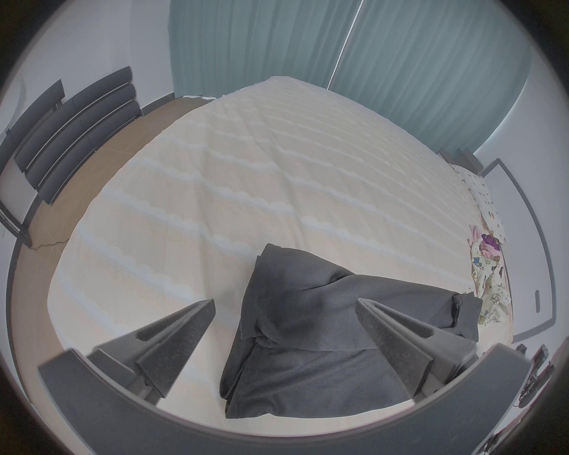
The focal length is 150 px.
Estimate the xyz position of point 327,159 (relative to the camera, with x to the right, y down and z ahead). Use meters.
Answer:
(0.095, -0.149, 0.311)

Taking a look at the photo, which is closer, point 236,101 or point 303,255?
point 303,255

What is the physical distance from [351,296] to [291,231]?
0.359 ft

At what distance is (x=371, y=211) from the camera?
26.3 cm

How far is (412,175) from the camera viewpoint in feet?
1.356

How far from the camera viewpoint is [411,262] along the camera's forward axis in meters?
0.231

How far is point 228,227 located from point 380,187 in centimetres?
32.9

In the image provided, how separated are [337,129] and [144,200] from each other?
0.520m

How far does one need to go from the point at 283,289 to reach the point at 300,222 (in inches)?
3.90

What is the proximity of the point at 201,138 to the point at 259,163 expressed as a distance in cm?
14.1

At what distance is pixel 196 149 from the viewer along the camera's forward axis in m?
0.244

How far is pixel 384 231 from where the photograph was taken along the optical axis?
247mm

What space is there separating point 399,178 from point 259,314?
0.480 metres

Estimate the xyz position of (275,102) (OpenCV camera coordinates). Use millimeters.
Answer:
(-28, -425, 436)

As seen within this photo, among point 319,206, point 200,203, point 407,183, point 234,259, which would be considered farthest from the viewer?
point 407,183

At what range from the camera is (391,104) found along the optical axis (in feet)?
3.032

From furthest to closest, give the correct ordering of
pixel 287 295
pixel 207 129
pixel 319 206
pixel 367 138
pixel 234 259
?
pixel 367 138, pixel 207 129, pixel 319 206, pixel 234 259, pixel 287 295

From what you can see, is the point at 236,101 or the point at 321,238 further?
the point at 236,101

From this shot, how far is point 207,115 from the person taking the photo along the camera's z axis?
31.2 centimetres

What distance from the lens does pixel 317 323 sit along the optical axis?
0.135 meters

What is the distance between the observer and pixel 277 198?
22.6cm

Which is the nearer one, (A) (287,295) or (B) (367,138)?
(A) (287,295)

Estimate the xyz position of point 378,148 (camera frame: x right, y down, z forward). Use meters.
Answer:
(0.319, -0.267, 0.431)
